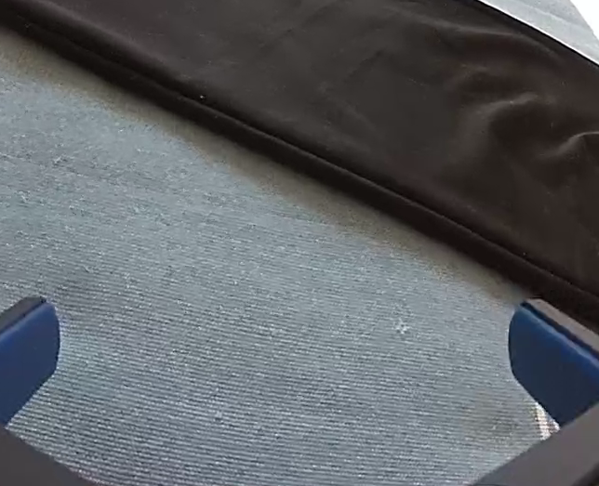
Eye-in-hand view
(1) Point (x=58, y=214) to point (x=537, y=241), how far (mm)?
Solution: 181mm.
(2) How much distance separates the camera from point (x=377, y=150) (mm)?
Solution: 272mm.
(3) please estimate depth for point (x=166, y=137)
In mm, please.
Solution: 248mm.
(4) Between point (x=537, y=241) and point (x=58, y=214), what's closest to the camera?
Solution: Point (x=58, y=214).
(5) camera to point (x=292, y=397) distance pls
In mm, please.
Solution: 197mm.
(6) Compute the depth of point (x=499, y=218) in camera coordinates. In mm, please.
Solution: 270mm.
